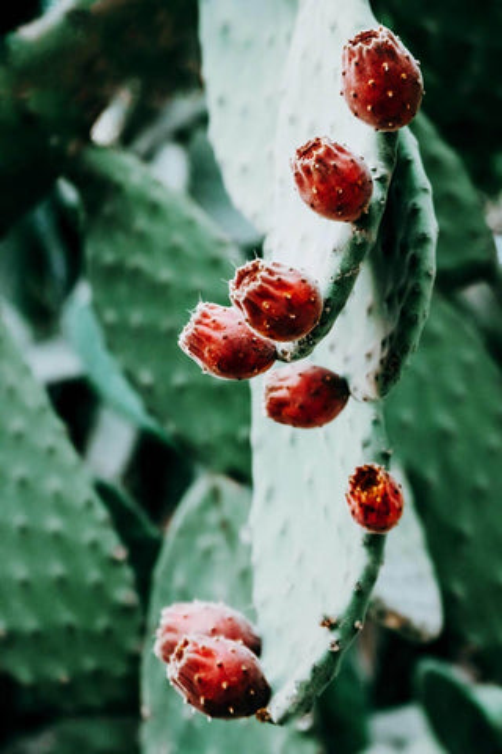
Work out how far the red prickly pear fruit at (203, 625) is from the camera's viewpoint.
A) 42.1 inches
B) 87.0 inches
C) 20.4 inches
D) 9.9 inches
A
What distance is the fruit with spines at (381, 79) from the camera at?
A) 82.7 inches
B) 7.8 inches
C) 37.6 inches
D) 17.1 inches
C
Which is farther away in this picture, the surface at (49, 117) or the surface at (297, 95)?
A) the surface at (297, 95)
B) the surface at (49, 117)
B
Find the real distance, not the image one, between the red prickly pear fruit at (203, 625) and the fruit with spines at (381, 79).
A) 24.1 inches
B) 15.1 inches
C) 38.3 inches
B
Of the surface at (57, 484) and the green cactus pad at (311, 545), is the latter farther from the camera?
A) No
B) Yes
A
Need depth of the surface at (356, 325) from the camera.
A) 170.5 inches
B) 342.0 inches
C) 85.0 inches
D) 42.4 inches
D
